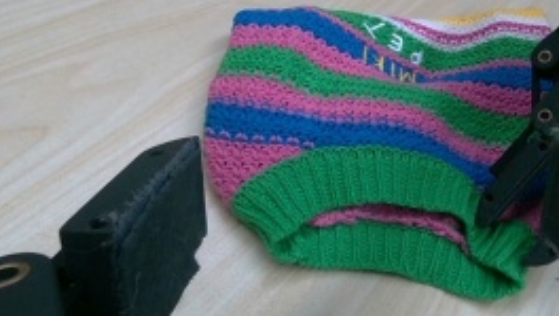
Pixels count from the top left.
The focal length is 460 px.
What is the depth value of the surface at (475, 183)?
18.1 cm
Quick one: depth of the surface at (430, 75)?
21.8 cm
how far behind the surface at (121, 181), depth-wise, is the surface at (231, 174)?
8.7 cm
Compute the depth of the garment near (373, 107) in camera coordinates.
19.2 cm
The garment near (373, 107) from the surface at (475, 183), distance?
5.3 cm
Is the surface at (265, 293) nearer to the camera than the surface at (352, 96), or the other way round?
the surface at (265, 293)
